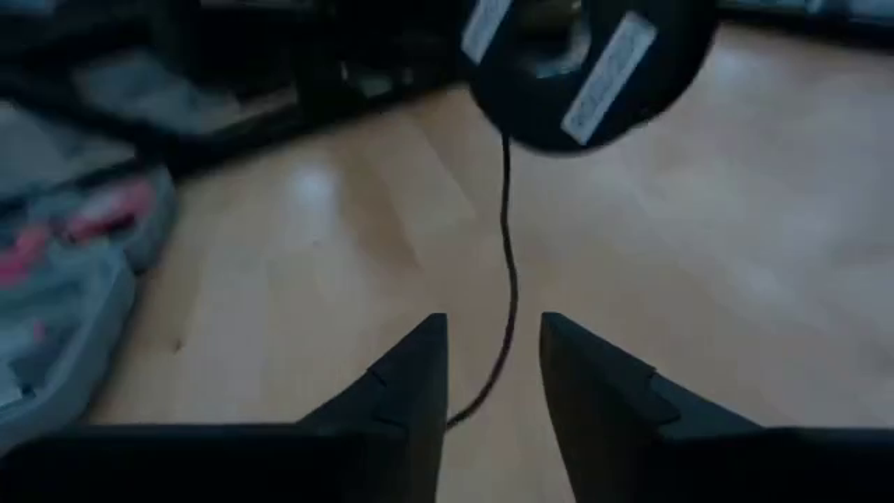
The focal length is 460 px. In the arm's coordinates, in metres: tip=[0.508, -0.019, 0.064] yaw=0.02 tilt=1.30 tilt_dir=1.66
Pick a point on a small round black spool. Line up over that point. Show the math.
Small round black spool: pixel (523, 97)
Going straight down, the gripper lands at: (531, 466)
Offset right in the image: about 0.019 m
Offset up in the image: about 0.061 m
Image right, in the arm's axes = (cos(yaw), sin(yaw)) = (cos(0.02), sin(0.02)) = (1.000, 0.020)
Image up, in the arm's axes = (-sin(yaw), cos(yaw)) = (-0.020, 1.000)
Move = offset right * image right + offset up * image up = 0.019 * (1.000, 0.020) + 0.061 * (-0.020, 1.000) = (0.018, 0.061) m
New position = tip + move = (0.508, -0.019) + (0.018, 0.061) = (0.526, 0.042) m
Length of the move = sqrt(0.018^2 + 0.061^2) = 0.064 m
Lined up already (within 0.02 m)? 0.064 >= 0.02, so no
